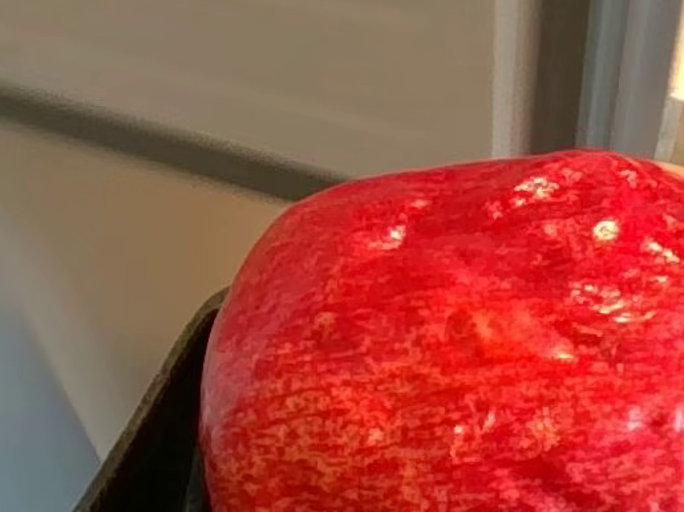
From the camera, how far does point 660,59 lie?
341 millimetres

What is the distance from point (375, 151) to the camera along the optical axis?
0.40m

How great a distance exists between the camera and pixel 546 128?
34.5 centimetres

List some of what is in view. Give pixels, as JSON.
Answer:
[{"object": "round red apple", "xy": [531, 452]}]

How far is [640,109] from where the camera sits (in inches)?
13.68
